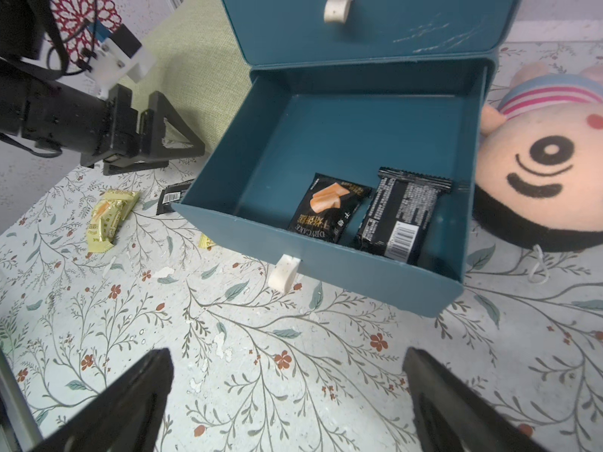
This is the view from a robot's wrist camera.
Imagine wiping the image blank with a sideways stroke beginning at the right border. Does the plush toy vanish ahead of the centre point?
Yes.
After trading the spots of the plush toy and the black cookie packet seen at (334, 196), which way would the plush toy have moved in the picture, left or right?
Left.
